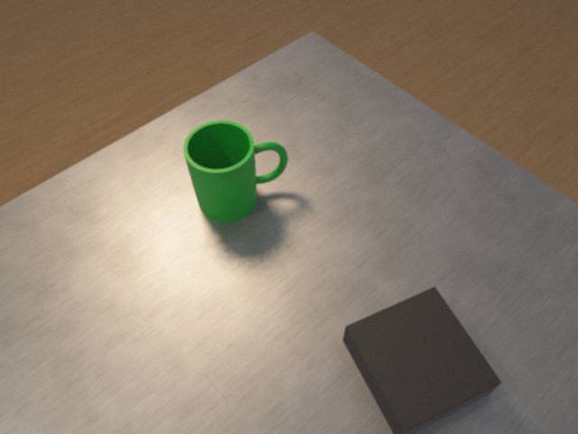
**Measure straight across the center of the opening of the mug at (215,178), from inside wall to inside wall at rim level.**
69 millimetres

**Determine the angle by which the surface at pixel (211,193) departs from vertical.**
1°

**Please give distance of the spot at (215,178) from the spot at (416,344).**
264 millimetres

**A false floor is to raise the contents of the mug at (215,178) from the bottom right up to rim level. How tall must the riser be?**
90 millimetres

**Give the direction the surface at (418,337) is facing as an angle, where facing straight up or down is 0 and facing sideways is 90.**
0°

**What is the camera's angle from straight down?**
35°

